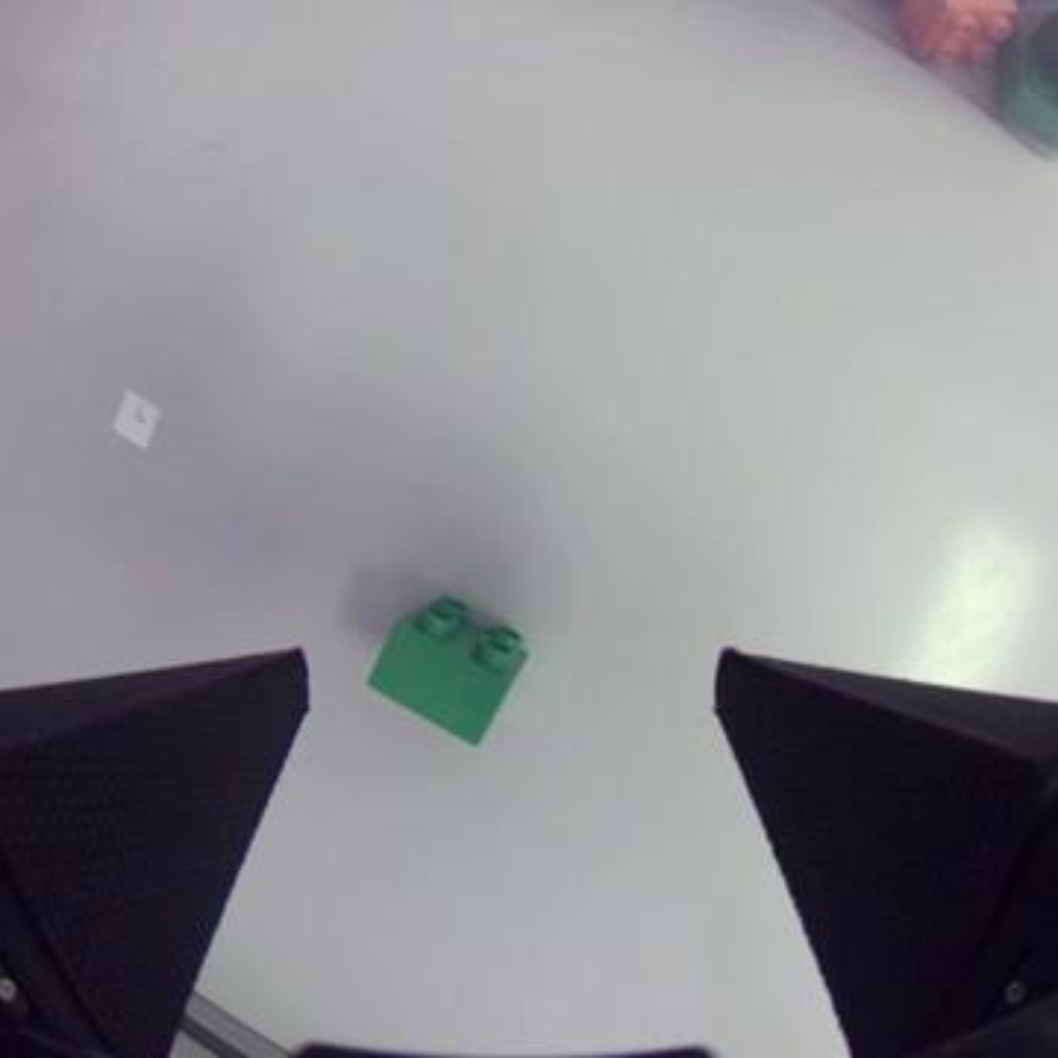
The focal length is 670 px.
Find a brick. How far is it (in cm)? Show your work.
Position in the image: (451, 668)
Endpoints: (388, 631), (507, 695)
Size in the image = √((507 − 388)² + (695 − 631)²) = 135 px
Real size ≈ 3.2 cm
Distance from the camera = focal length × real size / size in the image = 670 × 3.2 / 135 = 15.9 cm
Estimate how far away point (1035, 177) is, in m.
0.16
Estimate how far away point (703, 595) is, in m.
0.18
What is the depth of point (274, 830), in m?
0.20
